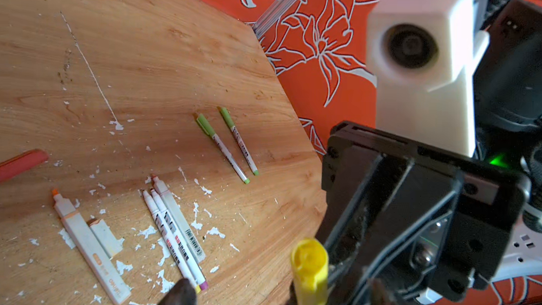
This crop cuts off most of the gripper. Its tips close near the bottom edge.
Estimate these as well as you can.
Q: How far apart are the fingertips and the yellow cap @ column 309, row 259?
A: 2.0 cm
